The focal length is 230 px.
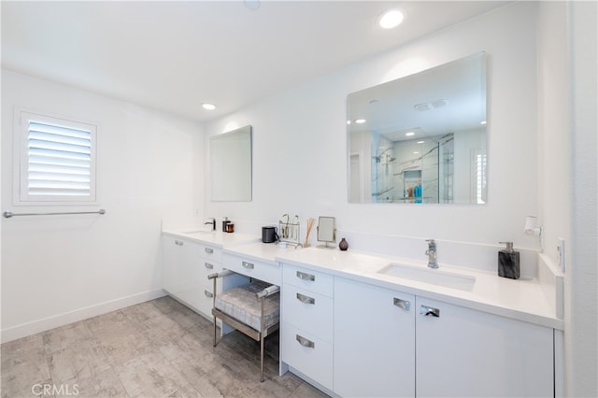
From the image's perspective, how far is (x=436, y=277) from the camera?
145 centimetres

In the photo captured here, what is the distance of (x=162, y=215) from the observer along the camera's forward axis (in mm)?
3107

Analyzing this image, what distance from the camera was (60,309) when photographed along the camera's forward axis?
7.73 ft

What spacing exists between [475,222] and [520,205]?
0.24 meters

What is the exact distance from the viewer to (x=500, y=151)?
1.37m

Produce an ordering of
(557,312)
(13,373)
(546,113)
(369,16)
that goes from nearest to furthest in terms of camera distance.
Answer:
(557,312)
(546,113)
(369,16)
(13,373)

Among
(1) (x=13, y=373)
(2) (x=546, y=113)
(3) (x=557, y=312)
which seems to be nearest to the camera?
(3) (x=557, y=312)

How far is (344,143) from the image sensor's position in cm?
200

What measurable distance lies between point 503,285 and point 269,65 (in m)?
2.20

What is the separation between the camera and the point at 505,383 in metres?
0.93

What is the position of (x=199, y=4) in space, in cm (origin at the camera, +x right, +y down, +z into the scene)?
(-58, -114, 137)

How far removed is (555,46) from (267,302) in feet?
6.82

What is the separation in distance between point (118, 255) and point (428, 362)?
3181 mm

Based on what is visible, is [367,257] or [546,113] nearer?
[546,113]

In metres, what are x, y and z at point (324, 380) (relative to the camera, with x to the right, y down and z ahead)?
(0.16, 1.14, 1.47)

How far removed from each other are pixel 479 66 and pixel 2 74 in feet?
12.5

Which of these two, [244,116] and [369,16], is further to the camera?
[244,116]

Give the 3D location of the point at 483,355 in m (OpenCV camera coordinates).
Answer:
(0.77, 0.66, 0.98)

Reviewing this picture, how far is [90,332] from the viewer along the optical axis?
2262 mm

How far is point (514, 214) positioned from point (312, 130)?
159 centimetres

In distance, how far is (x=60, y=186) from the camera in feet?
7.64

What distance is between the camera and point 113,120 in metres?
2.69

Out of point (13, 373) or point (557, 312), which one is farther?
point (13, 373)
